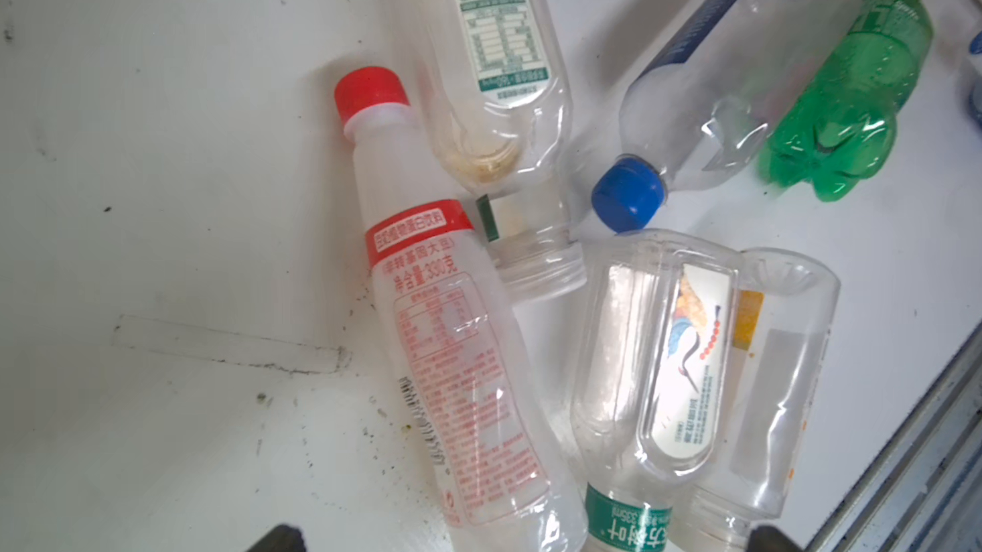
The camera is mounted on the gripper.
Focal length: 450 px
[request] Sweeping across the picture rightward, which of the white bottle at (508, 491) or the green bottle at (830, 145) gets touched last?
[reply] the green bottle
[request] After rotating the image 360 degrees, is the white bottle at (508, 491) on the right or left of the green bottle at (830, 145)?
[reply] left
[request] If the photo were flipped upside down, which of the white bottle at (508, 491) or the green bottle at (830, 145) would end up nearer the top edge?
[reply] the white bottle
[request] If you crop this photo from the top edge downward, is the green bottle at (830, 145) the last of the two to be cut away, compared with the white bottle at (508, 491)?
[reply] no
